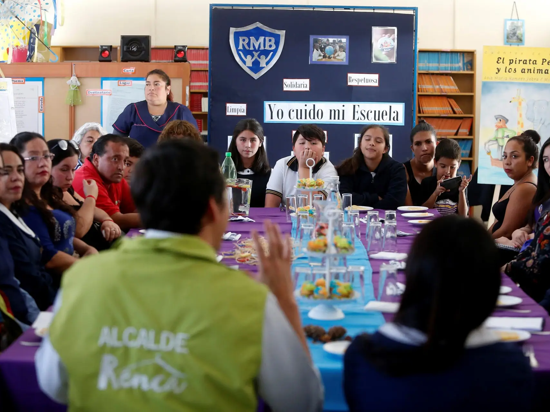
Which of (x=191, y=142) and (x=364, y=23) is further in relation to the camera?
(x=364, y=23)

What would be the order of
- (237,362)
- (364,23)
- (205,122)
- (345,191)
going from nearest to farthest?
(237,362) → (345,191) → (364,23) → (205,122)

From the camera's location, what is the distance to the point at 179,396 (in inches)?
39.6

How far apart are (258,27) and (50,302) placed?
4329 mm

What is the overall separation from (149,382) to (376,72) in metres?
5.33

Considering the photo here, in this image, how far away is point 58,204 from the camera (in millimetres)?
2732

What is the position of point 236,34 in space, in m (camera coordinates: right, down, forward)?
(-0.38, -1.73, 5.93)

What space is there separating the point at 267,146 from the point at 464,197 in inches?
88.2

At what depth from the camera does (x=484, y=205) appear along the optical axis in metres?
4.45

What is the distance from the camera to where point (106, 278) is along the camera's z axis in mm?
1053

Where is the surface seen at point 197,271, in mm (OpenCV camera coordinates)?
(-138, 117, 1053)

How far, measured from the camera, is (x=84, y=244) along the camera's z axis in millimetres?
2961

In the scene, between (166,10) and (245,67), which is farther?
(166,10)

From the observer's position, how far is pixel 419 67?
7.74 m

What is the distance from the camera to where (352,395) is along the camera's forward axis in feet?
3.77

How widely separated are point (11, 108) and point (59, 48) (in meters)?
3.29

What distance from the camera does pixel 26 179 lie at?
95.6 inches

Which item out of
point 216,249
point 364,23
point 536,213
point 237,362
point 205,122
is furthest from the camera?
point 205,122

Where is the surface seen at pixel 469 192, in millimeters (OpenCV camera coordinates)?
(1558, -105, 4702)

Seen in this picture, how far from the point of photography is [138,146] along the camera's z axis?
3.91 m

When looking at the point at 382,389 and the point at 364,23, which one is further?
the point at 364,23

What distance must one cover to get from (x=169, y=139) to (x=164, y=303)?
350 millimetres

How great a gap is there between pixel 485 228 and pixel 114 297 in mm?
697
